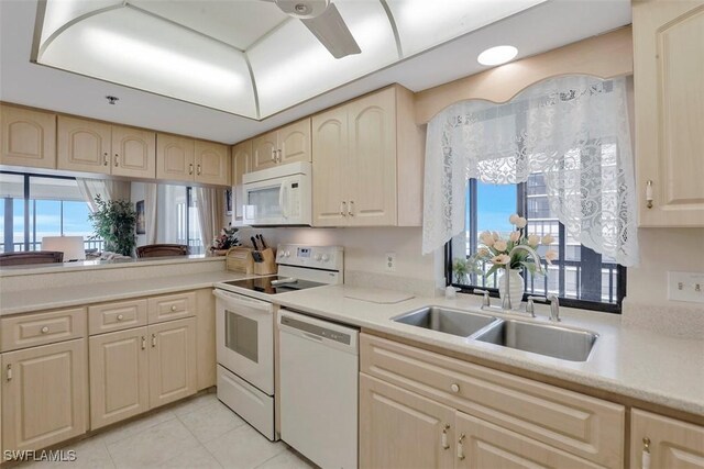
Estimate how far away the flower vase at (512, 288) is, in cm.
168.1
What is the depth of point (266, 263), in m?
2.898
